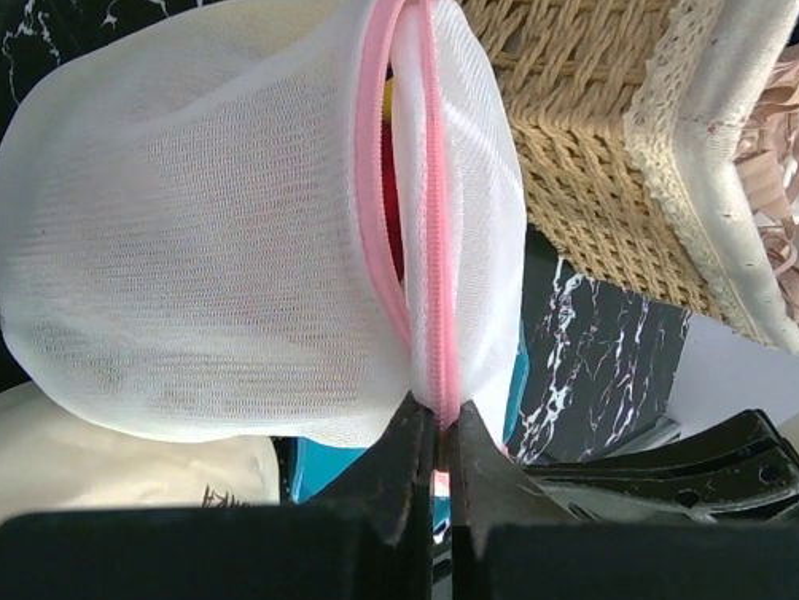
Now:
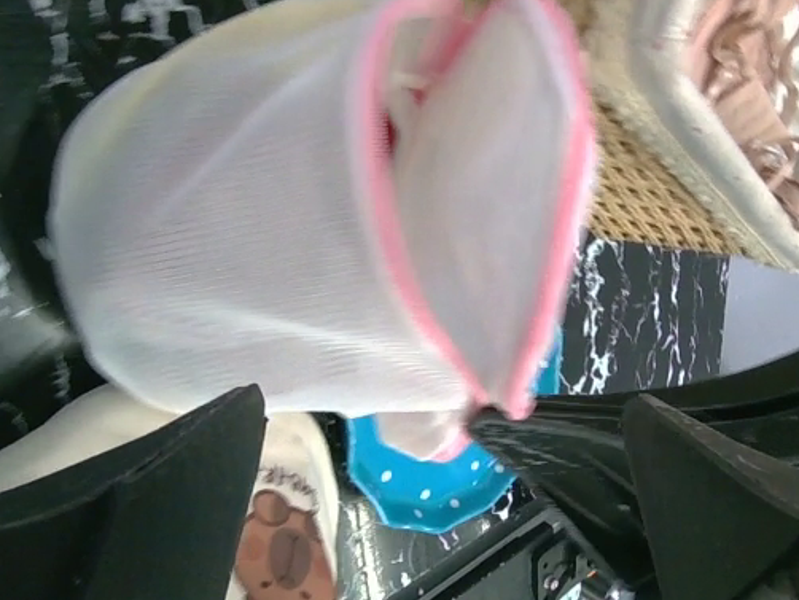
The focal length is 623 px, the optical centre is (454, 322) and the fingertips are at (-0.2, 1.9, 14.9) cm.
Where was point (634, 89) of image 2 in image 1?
[672, 163]
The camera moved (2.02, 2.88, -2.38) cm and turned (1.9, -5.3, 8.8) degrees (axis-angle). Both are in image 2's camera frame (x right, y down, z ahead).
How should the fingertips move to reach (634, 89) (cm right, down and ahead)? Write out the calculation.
Match in image 1: (672, 163)
Lens distortion: small
Without the rotation = (672, 163) rotated by (-1.9, 5.3, -8.8) degrees = (710, 143)
Shift in x = 710 − 634 = 76 px
Pixels from centre = 710 − 454 = 256 px
Depth = (focal length × move right − pixels from centre × move ahead) ÷ shift = (623 × 2.02 − 256 × (-2.38)) ÷ 76 = (1258.46 − (-609.28)) ÷ 76 = 1867.74 ÷ 76 = 24.6 cm
Right of the camera = (x − centre x) × depth ÷ focal length = (634 − 454) × 24.6 ÷ 623 = 7.1 cm
Down from the camera = (y − centre y) × depth ÷ focal length = (89 − 322) × 24.6 ÷ 623 = -9.2 cm
From the fingertips = (right, down, depth) − fingertips = (7.1, -9.2, 24.6) − (-0.2, 1.9, 14.9) = (7.3, -11.1, 9.7) cm
Is that point where the fingertips would close? no
